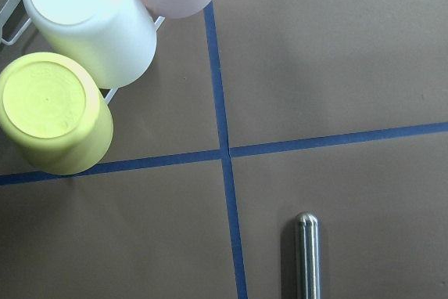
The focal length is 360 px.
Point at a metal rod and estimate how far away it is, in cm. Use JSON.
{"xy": [308, 231], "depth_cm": 34.8}
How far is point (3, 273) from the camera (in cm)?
36.0
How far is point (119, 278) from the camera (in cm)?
36.3
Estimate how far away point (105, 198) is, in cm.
36.2
